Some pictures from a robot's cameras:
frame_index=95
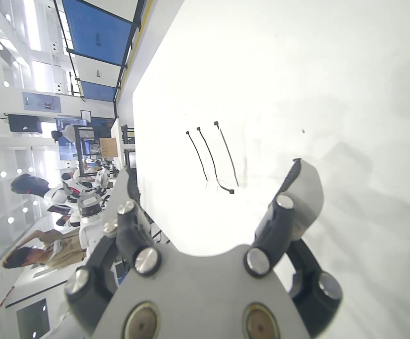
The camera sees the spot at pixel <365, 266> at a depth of 119 mm.
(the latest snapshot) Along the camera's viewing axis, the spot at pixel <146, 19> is 2082 mm out.
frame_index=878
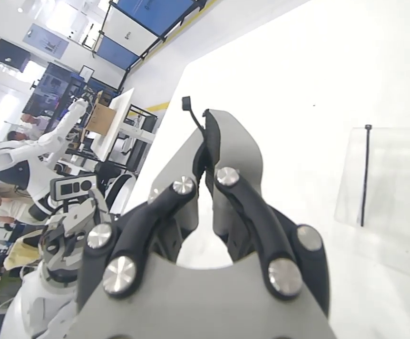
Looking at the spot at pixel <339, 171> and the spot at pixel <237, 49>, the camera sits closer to the spot at pixel <339, 171>.
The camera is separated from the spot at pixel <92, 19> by 4157 mm.
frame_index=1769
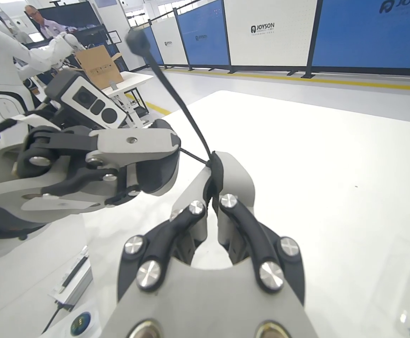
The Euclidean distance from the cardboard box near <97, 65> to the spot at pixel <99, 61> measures 35 mm.
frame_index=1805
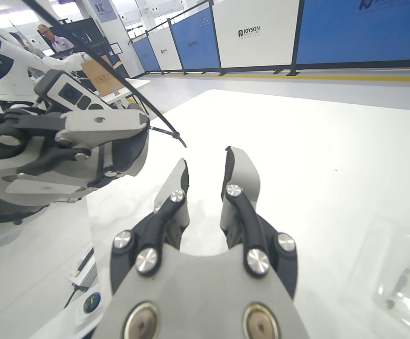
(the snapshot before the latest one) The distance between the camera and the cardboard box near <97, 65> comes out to 1280 mm.
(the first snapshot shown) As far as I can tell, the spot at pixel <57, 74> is 3733 mm from the camera.
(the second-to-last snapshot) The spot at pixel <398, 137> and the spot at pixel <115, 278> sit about 515 mm from each other.
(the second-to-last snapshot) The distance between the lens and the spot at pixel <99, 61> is 1276 mm.
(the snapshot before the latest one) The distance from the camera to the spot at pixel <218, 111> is 511 mm.
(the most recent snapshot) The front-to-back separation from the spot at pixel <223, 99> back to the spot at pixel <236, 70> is 2151 mm.
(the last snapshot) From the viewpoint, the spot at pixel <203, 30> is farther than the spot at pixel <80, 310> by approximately 2192 mm.
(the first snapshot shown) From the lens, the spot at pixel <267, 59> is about 169 mm away.
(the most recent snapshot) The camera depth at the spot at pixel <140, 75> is 4618 mm.
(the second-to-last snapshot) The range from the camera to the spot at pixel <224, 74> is 2831 mm.
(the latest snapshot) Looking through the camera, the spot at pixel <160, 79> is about 3736 mm away.
